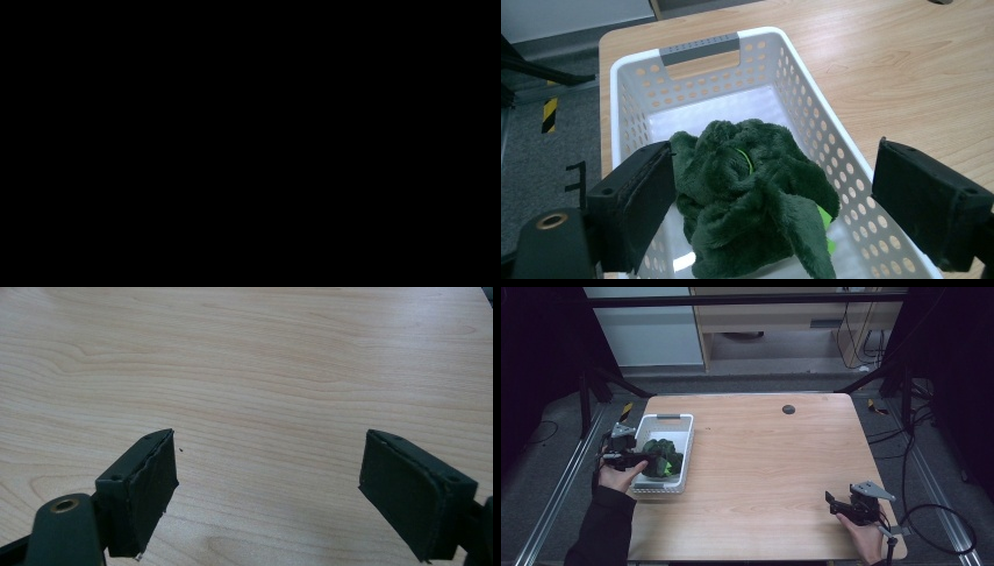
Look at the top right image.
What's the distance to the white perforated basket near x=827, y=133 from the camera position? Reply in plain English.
It's about 8 in away.
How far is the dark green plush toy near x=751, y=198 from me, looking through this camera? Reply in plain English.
Depth: 6 in.
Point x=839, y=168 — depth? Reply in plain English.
The camera is 8 in from point x=839, y=168.
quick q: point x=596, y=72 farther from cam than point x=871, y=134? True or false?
true
